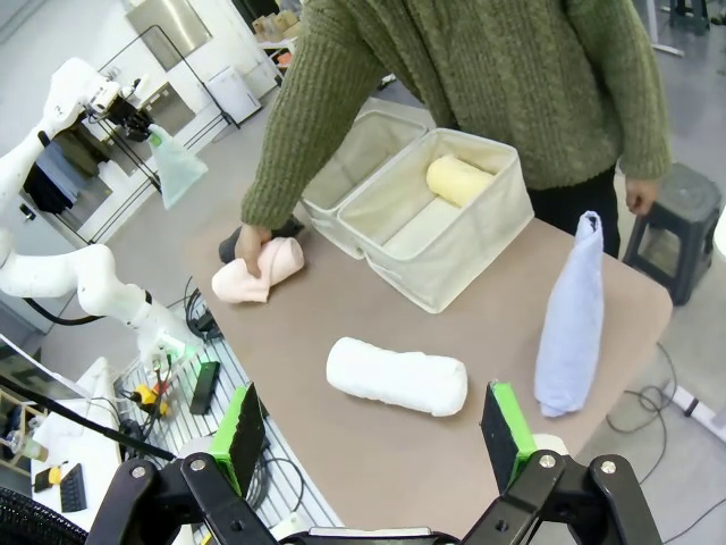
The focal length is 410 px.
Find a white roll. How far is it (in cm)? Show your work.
Pixel: (416, 380)
Edges: (391, 404), (401, 354)
Size in the image = √((401 - 391)² + (404 - 354)²) = 51 px
Real size ≈ 7.5 cm
Depth = focal length × real size / size in the image = 410 × 7.5 / 51 = 60.3 cm
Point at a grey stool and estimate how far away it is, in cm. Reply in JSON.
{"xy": [684, 215], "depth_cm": 103.8}
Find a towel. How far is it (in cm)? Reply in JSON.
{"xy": [568, 354], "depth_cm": 47.8}
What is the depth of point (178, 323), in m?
1.138
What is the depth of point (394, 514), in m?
0.524
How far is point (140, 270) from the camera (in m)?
3.186
